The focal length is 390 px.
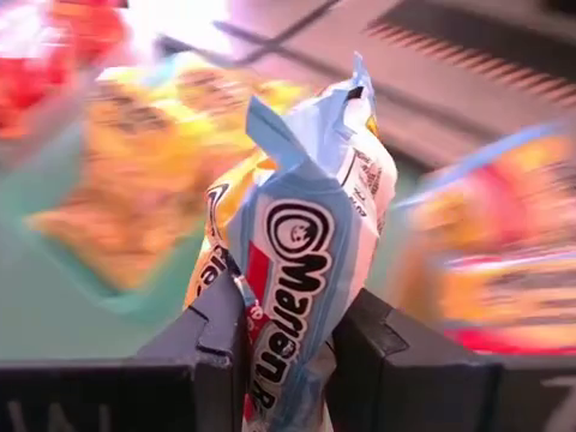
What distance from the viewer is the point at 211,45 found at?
578 millimetres

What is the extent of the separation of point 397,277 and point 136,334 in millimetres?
220

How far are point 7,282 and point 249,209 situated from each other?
388 mm

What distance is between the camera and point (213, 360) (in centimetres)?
5.7

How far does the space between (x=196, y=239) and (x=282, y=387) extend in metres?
0.26

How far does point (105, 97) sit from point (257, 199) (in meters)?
0.32

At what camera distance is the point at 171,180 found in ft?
1.00

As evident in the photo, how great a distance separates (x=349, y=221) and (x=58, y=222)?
0.36m

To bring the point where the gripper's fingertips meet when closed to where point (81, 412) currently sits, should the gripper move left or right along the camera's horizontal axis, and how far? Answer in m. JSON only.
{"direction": "left", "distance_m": 0.019}

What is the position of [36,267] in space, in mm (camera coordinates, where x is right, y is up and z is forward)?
(-244, -50, 354)

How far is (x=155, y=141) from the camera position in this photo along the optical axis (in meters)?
0.31

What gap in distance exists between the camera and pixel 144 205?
1.048ft

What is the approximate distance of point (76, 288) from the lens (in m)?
0.34

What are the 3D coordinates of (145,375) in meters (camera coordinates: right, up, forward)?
(-0.013, -0.014, 0.033)

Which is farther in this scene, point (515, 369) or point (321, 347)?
point (321, 347)

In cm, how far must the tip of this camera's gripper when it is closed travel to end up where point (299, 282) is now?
4.1

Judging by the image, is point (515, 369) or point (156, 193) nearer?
point (515, 369)

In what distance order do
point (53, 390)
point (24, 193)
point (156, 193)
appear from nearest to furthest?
1. point (53, 390)
2. point (156, 193)
3. point (24, 193)

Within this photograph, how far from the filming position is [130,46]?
1.819ft

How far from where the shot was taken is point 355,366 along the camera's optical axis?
0.07 meters

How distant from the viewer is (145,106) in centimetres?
31.0

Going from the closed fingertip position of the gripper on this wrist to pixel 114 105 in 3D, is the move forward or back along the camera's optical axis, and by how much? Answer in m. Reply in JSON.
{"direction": "forward", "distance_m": 0.212}

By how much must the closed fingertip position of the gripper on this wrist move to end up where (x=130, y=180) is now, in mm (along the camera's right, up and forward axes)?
(-136, 49, 215)

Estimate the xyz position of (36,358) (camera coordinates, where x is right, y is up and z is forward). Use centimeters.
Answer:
(-20.9, -11.8, 30.2)

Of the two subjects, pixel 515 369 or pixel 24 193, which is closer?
pixel 515 369

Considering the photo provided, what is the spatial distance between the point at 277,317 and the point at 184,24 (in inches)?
25.72

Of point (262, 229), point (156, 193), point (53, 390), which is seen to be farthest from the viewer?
point (156, 193)
